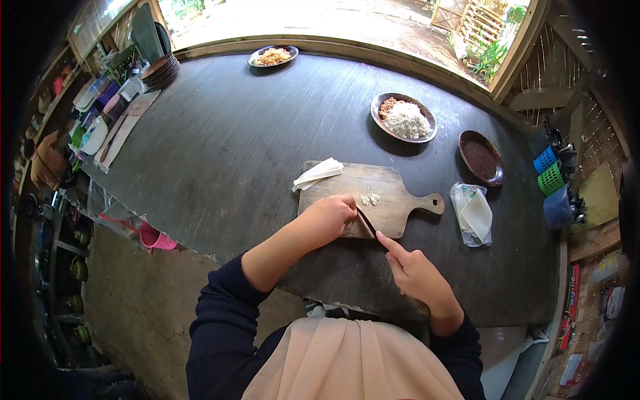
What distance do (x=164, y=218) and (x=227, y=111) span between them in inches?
14.02

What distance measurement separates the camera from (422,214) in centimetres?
41.1

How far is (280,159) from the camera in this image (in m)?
0.451

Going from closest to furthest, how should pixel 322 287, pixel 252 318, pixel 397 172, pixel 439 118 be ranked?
1. pixel 252 318
2. pixel 322 287
3. pixel 397 172
4. pixel 439 118

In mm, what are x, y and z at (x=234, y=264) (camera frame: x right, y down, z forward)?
(-146, 93, 307)

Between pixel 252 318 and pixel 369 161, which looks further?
pixel 369 161

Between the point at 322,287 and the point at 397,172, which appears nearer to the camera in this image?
the point at 322,287

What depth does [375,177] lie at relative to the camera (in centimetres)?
42.3

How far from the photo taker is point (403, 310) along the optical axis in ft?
1.123

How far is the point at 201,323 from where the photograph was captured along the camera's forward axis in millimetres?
226

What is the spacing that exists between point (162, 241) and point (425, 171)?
5.227 ft

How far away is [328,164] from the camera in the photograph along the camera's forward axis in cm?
42.4

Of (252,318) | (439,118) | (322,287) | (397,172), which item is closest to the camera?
(252,318)

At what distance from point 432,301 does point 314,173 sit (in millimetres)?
326

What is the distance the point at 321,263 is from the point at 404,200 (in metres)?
0.215

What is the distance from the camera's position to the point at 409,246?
15.41 inches

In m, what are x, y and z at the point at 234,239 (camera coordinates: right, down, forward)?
(-0.180, 0.064, 0.387)

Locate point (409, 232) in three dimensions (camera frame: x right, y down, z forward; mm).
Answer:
(180, 51, 400)

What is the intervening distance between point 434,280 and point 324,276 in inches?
7.80

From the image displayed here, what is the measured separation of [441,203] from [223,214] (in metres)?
0.482

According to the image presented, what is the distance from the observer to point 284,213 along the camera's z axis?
1.338 ft

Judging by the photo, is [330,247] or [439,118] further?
[439,118]

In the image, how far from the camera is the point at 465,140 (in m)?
0.472
